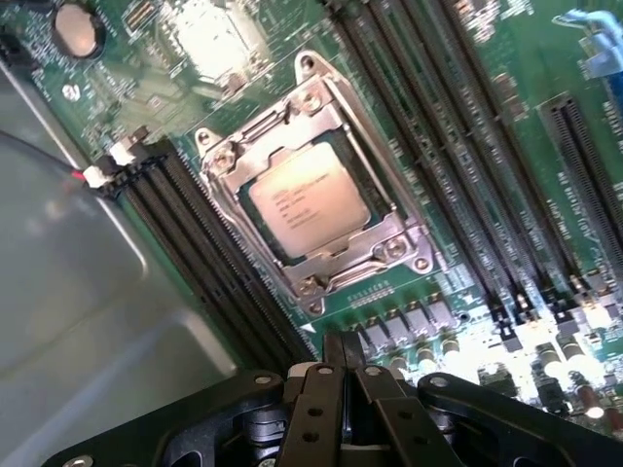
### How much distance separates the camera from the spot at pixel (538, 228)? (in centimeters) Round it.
~15 cm

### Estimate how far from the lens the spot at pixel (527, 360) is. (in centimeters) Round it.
~17 cm

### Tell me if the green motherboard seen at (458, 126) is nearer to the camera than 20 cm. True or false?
True

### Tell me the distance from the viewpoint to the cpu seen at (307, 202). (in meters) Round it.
~0.16 m

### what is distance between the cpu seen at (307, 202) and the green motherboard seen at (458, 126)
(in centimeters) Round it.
~7 cm

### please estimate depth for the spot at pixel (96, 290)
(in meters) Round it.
~0.17 m

